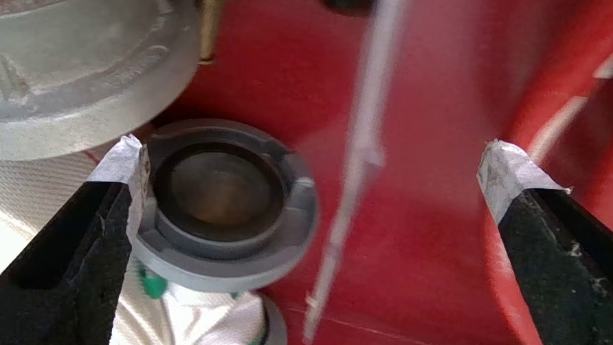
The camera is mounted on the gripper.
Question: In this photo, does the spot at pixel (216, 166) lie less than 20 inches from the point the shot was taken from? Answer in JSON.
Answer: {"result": true}

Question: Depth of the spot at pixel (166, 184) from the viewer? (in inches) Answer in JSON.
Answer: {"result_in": 9.8}

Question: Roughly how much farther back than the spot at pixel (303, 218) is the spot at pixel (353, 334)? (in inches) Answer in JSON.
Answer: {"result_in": 8.1}

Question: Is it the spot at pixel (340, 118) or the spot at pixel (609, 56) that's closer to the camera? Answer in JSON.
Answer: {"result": "spot at pixel (609, 56)"}

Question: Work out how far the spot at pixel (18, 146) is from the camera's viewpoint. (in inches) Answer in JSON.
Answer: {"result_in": 5.7}

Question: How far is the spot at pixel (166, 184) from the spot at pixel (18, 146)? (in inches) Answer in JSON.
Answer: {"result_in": 4.2}

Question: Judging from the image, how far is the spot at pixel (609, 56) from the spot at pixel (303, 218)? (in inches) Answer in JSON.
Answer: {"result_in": 6.4}

